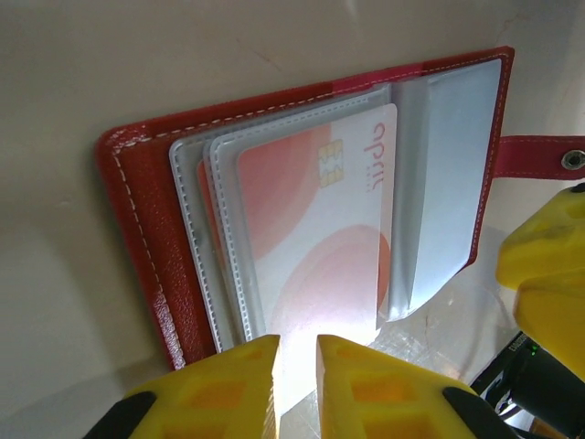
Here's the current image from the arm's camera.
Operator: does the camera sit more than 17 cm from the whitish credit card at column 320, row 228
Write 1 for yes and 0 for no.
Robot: 0
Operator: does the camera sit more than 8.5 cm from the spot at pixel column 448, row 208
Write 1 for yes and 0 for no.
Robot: 1
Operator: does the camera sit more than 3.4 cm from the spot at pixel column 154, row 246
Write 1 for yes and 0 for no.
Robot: 1
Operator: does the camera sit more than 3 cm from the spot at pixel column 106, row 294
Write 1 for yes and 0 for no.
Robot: 1
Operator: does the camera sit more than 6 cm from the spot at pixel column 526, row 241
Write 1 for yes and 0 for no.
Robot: 1
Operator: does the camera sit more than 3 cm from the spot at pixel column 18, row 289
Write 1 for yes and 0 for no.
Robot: 1
